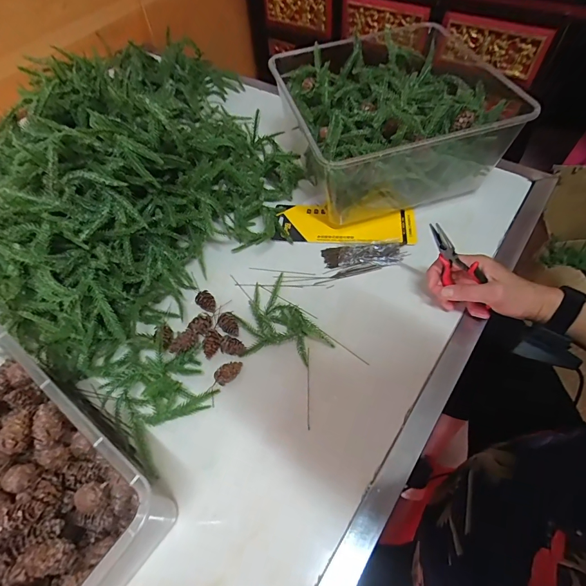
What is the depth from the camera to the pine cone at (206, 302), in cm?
50.4
